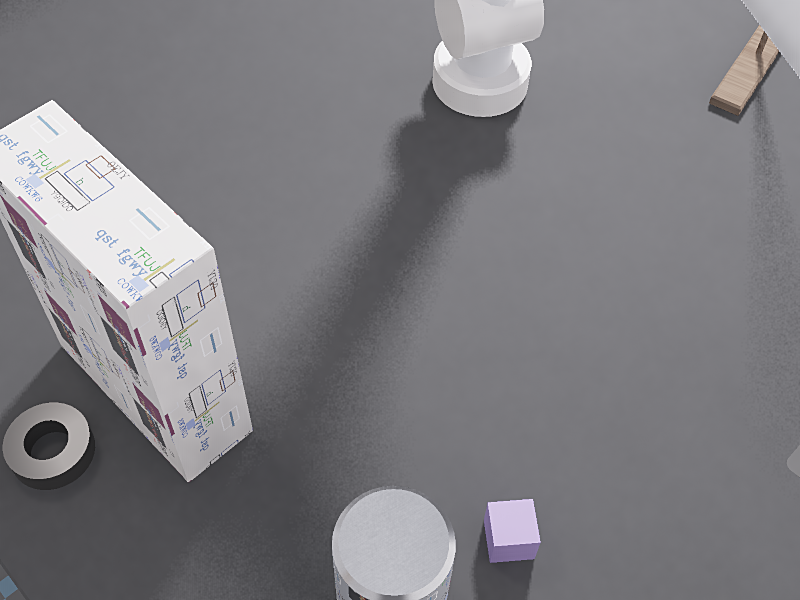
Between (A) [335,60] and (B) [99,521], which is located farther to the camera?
(A) [335,60]

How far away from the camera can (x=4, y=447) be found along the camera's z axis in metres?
0.740

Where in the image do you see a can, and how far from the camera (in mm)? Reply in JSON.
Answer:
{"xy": [393, 547], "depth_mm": 609}

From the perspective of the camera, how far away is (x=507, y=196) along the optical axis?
0.906 metres

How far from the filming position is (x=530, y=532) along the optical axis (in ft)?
2.290

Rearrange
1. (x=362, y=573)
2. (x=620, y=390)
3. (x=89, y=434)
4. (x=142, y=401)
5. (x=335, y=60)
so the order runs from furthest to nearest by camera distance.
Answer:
1. (x=335, y=60)
2. (x=620, y=390)
3. (x=89, y=434)
4. (x=142, y=401)
5. (x=362, y=573)

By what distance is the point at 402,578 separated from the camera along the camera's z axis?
598 millimetres

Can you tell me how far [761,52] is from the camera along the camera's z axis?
99.5cm

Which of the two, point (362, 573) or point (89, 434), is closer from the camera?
point (362, 573)

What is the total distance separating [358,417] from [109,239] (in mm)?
267

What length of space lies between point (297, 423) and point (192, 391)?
0.127 m

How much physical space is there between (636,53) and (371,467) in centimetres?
51.4

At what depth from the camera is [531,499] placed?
712mm

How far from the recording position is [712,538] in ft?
2.400

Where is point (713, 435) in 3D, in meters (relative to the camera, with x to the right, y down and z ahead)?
(0.237, 0.102, 0.778)

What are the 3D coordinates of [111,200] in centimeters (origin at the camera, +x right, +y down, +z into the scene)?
(-16.9, -5.8, 60.1)

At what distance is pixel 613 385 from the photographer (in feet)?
2.626

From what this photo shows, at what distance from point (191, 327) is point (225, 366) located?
67mm

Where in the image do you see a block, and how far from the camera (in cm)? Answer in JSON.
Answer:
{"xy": [511, 530], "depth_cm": 69.9}
